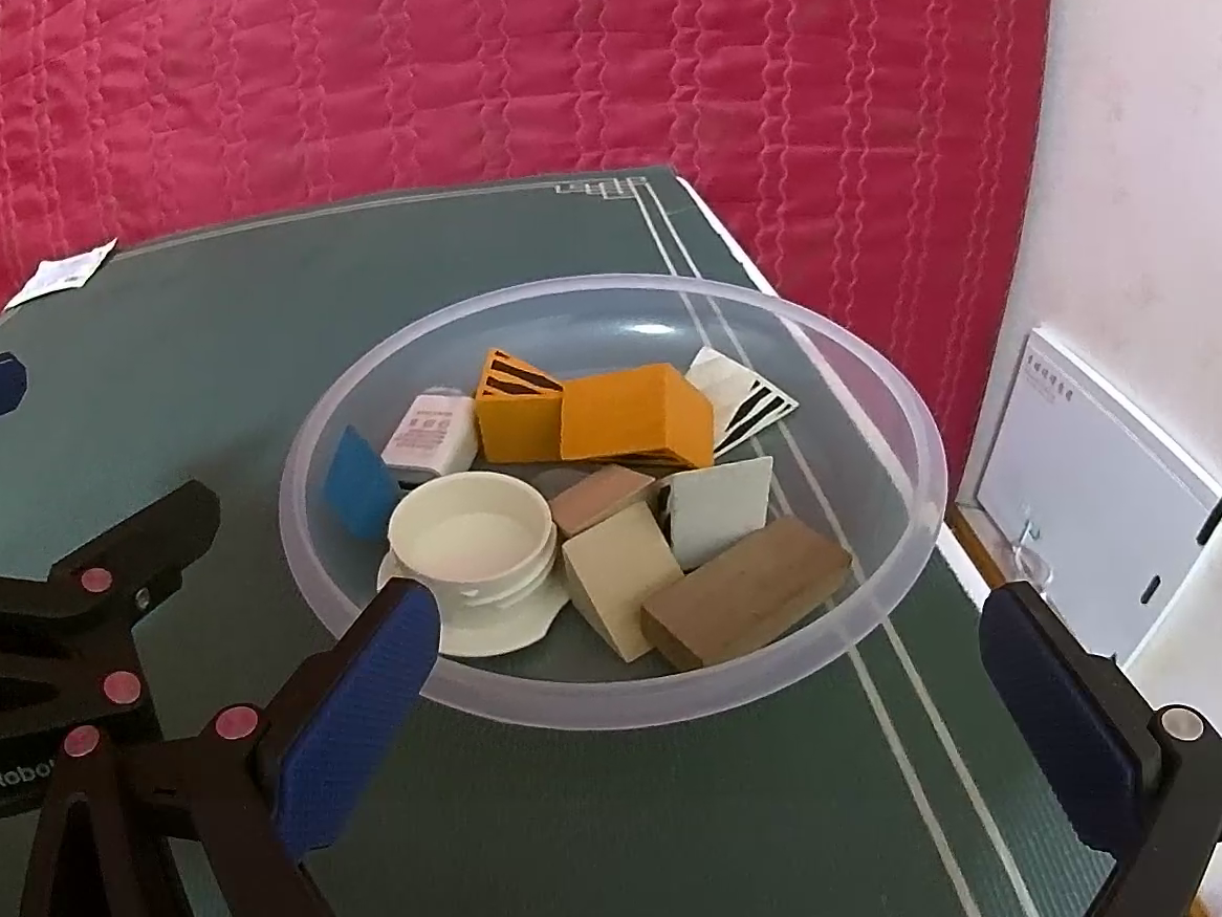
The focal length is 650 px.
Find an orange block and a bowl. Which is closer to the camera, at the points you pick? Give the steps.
Orange block: at (642, 410), depth ≈ 21.2 cm
Bowl: at (858, 458), depth ≈ 24.9 cm
Compare the depths: 21.2 < 24.9
Closer to the camera: orange block
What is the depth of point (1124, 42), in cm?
56.9
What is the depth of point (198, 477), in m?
0.220
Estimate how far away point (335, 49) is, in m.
0.506
